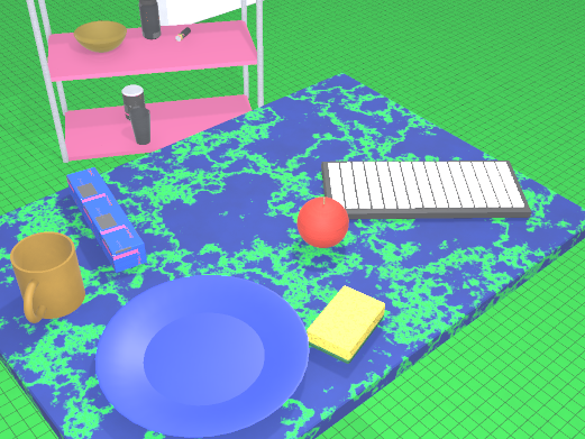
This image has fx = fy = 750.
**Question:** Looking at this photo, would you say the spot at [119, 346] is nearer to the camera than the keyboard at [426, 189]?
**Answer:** yes

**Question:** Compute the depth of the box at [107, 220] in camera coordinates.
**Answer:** Roughly 1.027 m from the viewpoint.

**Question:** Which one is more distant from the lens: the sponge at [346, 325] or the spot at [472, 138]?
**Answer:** The spot at [472, 138] sits farther back.

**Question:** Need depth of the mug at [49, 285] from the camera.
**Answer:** 0.900 m or so.

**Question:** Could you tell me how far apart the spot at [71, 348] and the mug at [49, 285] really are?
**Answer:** I'd say 0.079 m.

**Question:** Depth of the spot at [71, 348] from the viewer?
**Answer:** Roughly 0.897 m.

